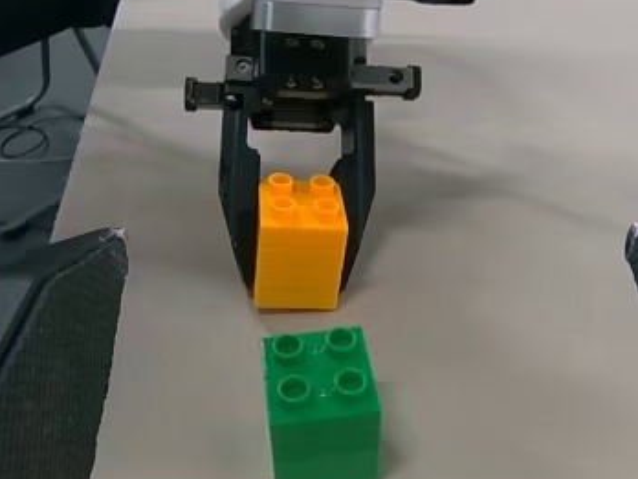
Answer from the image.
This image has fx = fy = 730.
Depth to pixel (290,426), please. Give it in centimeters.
Approx. 18.9 cm.
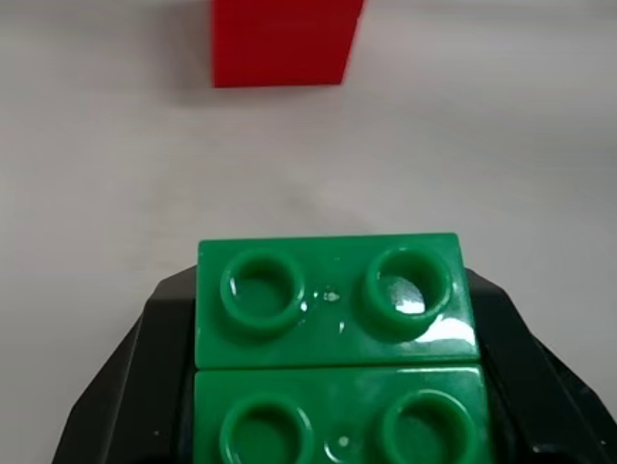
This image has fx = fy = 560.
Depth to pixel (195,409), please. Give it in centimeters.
Approx. 6.4 cm.
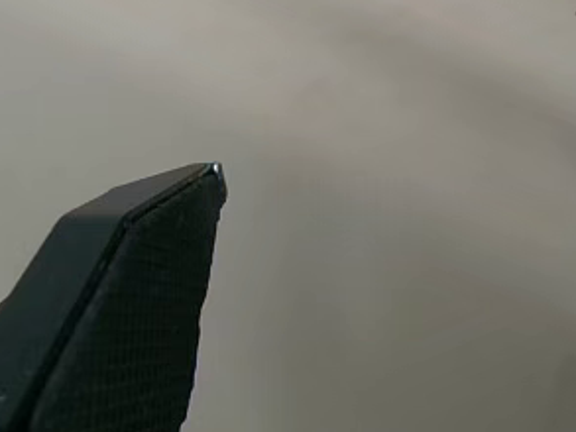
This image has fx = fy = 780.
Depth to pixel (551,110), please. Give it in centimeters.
Approx. 25.4 cm.
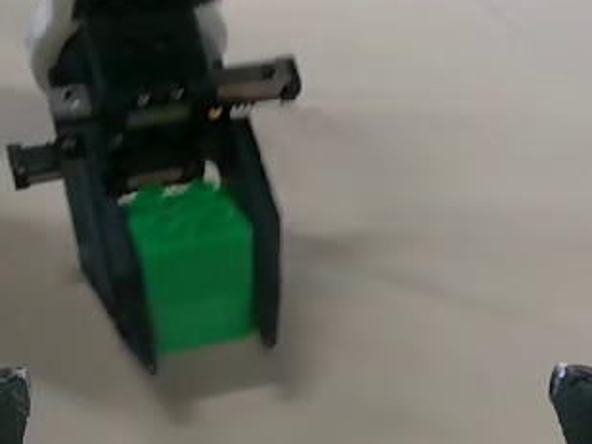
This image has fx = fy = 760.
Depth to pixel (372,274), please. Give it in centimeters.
Approx. 28.9 cm.
